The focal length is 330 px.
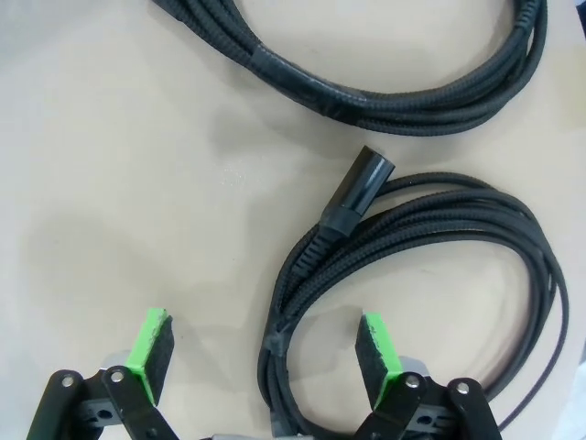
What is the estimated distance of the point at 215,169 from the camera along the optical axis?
125 mm

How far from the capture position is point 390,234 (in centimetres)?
12.1

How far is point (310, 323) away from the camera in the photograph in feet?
0.482

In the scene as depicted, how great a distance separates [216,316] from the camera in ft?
0.474

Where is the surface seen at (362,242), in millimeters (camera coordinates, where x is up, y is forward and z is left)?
(-5, 124, -26)

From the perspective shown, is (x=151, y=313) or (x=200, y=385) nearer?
(x=151, y=313)

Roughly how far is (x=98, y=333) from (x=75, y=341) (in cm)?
2.0

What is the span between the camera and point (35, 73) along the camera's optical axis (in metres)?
0.106

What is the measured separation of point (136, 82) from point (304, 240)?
0.092 meters

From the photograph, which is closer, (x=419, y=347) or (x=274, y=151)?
(x=274, y=151)

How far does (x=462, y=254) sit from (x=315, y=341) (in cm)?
8.0

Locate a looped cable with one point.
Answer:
(301, 266)

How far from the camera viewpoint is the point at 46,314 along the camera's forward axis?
0.471 feet

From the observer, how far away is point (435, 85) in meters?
0.116

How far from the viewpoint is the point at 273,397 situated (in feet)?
0.464

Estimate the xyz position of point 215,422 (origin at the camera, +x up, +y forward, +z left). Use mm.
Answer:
(-113, 168, 45)

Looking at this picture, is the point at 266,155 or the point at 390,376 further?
the point at 266,155

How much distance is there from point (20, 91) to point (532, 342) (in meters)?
0.302
